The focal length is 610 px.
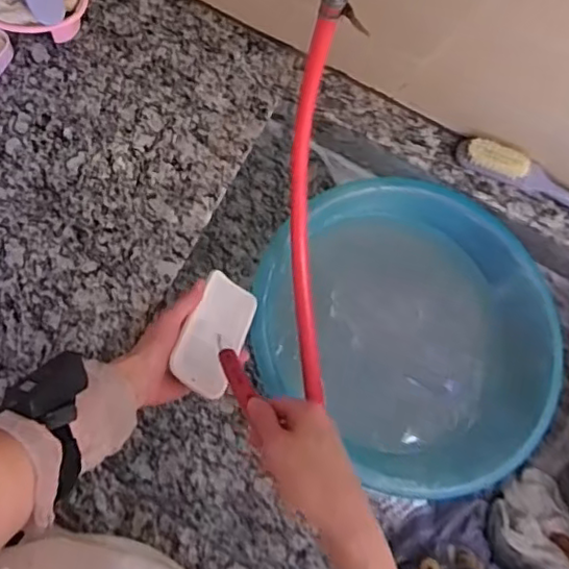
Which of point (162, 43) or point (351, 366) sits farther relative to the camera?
point (351, 366)

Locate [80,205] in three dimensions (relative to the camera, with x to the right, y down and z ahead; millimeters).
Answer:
(-237, -90, 679)

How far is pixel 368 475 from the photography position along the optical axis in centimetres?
84.3

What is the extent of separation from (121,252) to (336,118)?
1.027 ft

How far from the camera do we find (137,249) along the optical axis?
0.688 metres

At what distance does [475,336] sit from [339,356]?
0.575 ft

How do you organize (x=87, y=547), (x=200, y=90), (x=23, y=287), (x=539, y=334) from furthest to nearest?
(x=539, y=334) → (x=200, y=90) → (x=23, y=287) → (x=87, y=547)

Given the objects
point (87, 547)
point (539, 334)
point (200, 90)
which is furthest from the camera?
point (539, 334)

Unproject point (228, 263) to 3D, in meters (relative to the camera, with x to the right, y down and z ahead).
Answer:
(-0.083, -0.035, 0.884)

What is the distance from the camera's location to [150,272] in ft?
2.257

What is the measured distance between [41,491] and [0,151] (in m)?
0.382

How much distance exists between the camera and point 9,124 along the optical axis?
2.189ft

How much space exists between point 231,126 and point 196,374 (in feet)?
0.947

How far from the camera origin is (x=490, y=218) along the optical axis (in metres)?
0.837

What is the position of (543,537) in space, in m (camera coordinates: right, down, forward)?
(0.278, 0.268, 0.873)

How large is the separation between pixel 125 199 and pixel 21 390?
27.6 centimetres

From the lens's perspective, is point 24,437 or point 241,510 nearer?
point 24,437

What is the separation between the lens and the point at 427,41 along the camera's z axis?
616 mm

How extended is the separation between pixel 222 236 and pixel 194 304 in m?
0.215

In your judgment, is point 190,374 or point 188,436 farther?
point 188,436

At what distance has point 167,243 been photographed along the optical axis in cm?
69.4

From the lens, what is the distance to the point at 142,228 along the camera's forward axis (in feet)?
2.268

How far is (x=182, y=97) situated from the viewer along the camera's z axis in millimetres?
716
